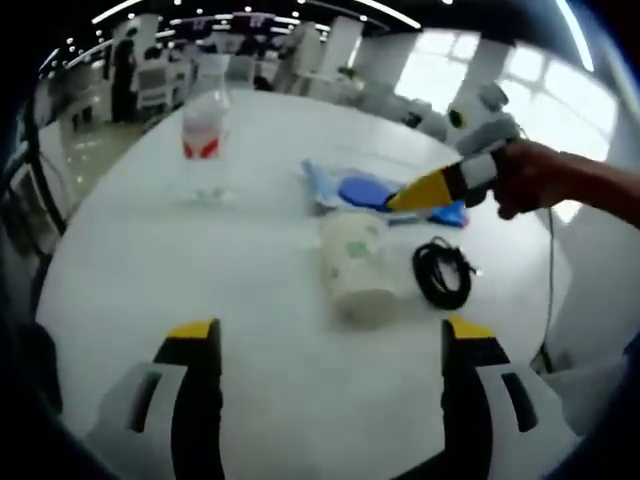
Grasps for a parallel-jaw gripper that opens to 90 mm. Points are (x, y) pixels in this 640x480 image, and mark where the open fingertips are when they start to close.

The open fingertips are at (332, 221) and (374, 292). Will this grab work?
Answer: No

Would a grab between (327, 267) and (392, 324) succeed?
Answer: No

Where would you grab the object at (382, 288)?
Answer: [[308, 270], [392, 264]]

